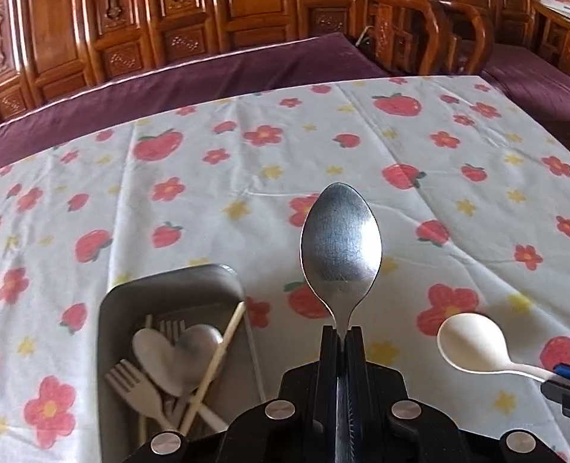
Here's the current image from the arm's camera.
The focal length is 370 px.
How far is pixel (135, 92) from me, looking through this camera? The camera is 37.4 inches from pixel (135, 92).
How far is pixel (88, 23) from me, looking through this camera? The camera is 37.7 inches from pixel (88, 23).
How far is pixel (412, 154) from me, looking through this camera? The camera is 18.1 inches from pixel (412, 154).
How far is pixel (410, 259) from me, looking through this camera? The camera is 13.5 inches from pixel (410, 259).
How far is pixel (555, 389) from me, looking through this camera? The camera is 6.9 inches from pixel (555, 389).
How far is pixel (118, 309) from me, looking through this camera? The camera is 11.2 inches from pixel (118, 309).
